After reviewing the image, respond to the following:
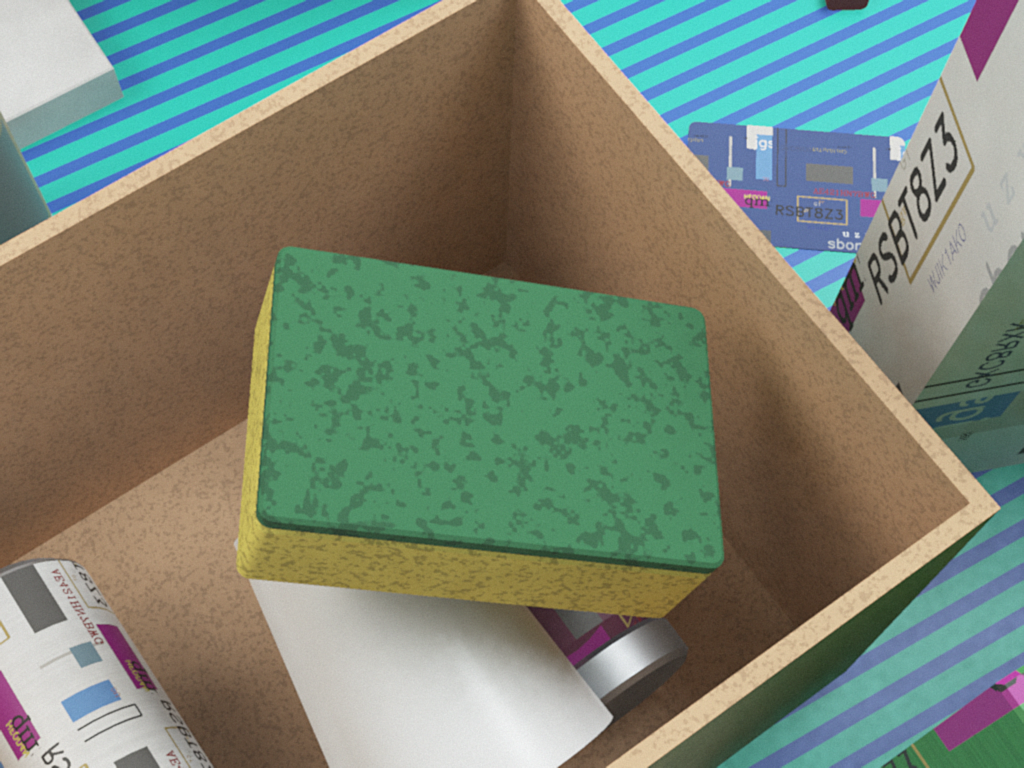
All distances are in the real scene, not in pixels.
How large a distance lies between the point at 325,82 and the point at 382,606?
0.142 meters

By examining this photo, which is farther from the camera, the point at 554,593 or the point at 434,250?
the point at 434,250

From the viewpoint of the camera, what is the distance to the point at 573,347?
1.287 ft

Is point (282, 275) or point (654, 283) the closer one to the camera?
point (282, 275)

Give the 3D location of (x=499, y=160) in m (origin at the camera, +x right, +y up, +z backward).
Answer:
(-0.004, 0.075, -0.517)

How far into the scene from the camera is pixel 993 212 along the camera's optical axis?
39.6cm

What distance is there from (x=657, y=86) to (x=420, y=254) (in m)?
0.146

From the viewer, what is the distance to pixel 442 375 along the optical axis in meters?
0.377

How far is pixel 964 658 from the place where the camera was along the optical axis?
53.2 centimetres

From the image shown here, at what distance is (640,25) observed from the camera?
636 millimetres

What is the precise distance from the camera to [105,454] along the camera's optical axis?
1.682 feet

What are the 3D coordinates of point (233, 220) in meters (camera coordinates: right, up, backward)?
(-0.080, 0.047, -0.445)

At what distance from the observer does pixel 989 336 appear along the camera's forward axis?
0.438 metres

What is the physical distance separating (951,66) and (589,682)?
204 mm

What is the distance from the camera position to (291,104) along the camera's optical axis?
416 millimetres

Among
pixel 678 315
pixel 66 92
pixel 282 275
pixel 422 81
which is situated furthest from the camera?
pixel 66 92

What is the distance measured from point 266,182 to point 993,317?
206 mm
